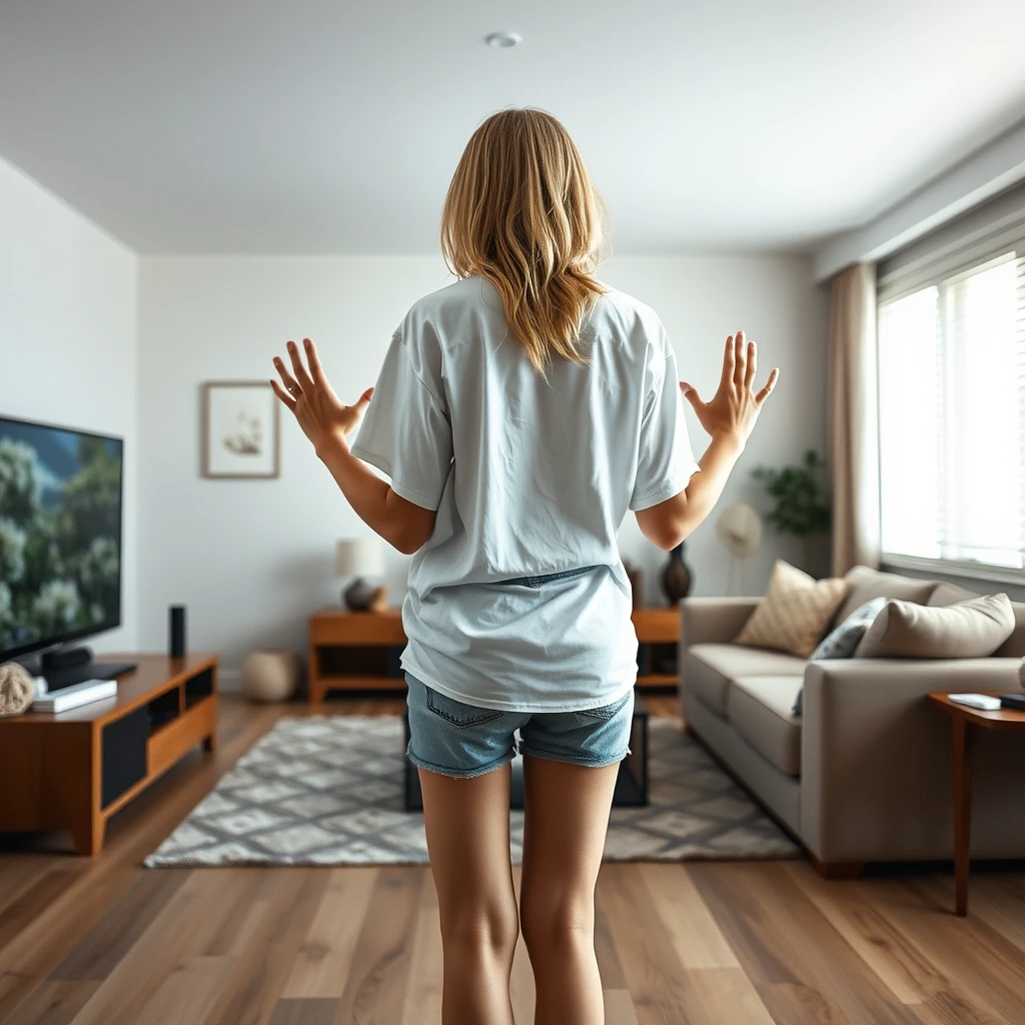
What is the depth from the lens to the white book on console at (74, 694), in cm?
322.3
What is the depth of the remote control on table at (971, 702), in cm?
257.2
